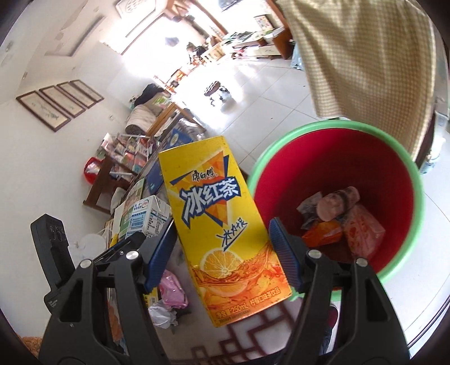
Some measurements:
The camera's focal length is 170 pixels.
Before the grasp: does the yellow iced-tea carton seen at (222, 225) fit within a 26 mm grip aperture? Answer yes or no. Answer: No.
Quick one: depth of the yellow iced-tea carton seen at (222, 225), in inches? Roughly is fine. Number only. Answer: 4
